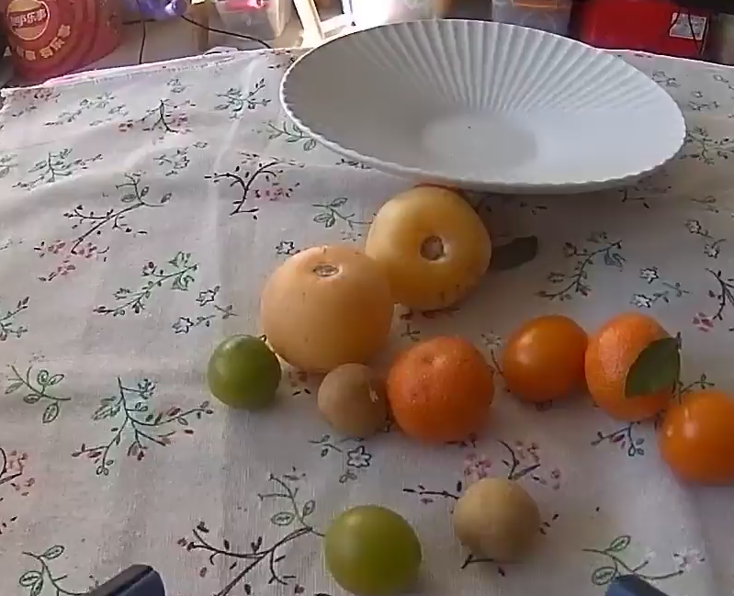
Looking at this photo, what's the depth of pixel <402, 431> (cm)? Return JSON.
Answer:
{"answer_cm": 25.0}
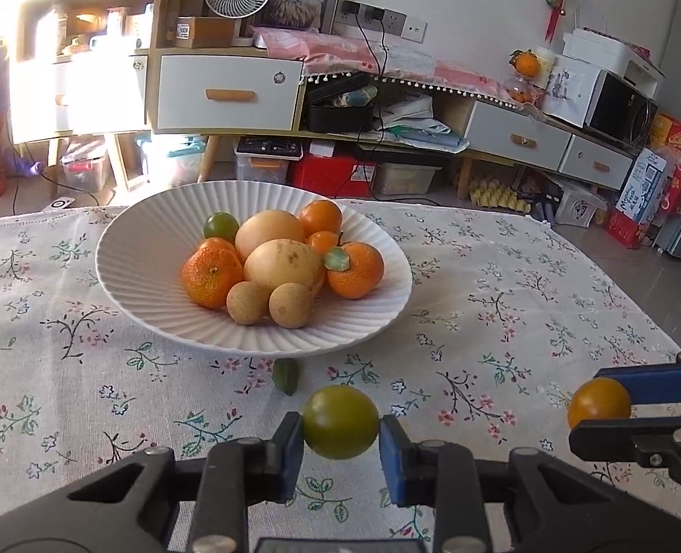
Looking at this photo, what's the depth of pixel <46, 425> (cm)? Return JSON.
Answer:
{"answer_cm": 17.4}
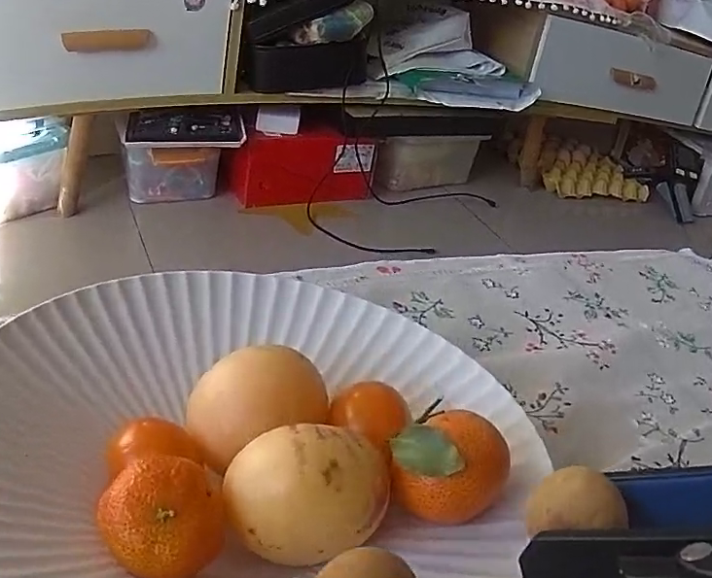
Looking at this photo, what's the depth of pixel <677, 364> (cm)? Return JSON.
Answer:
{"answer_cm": 38.4}
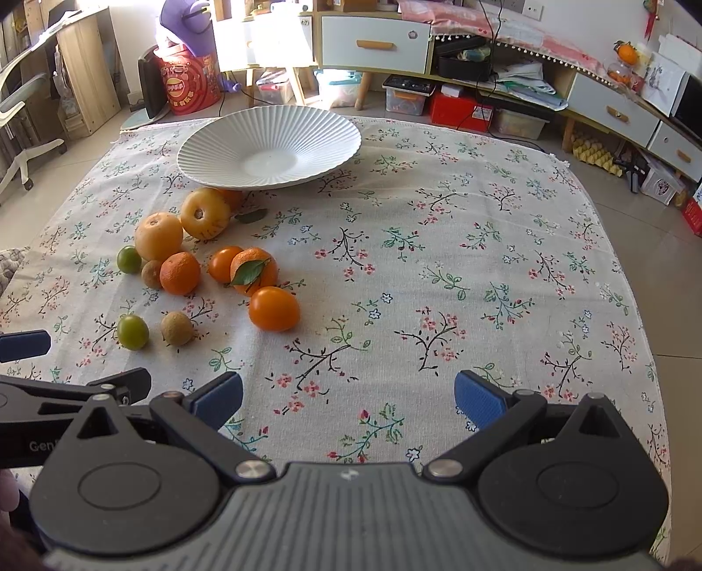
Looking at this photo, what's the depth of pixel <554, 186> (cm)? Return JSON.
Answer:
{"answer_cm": 37.2}
